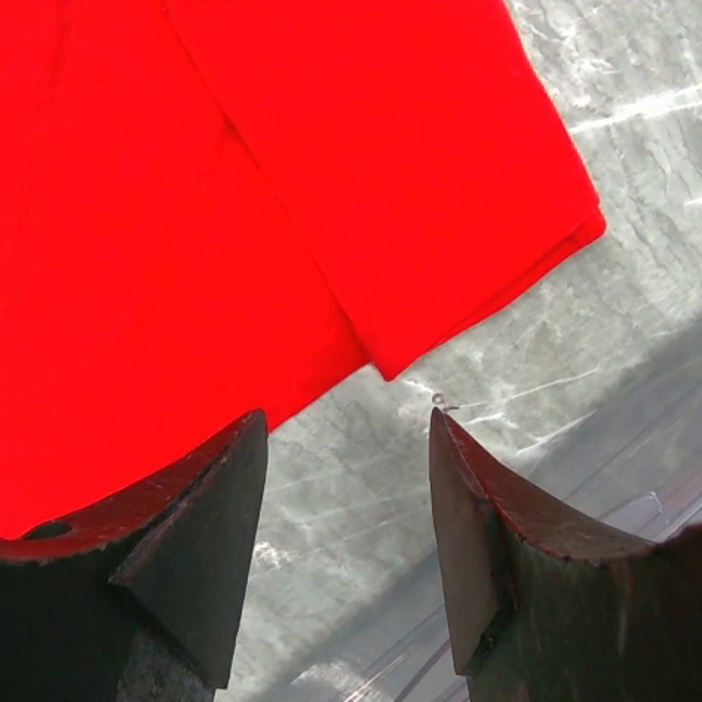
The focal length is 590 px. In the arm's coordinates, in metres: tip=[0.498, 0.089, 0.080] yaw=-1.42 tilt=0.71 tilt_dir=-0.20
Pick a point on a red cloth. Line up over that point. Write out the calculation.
Red cloth: pixel (162, 218)
Spot straight below the gripper: (302, 367)
Error right in the picture: about -0.044 m
Error up in the picture: about 0.051 m
Picture right, in the arm's axes = (cos(yaw), sin(yaw)) = (cos(-1.42), sin(-1.42)) = (0.150, -0.989)
Picture up, in the arm's axes = (-sin(yaw), cos(yaw)) = (0.989, 0.150)
Move = error right * picture right + error up * picture up = -0.044 * (0.150, -0.989) + 0.051 * (0.989, 0.150) = (0.044, 0.051) m
New position = tip + move = (0.498, 0.089) + (0.044, 0.051) = (0.542, 0.140) m
Length of the move = sqrt(0.044^2 + 0.051^2) = 0.067 m
Lined up before moving (within 0.02 m)? 0.067 >= 0.02, so no
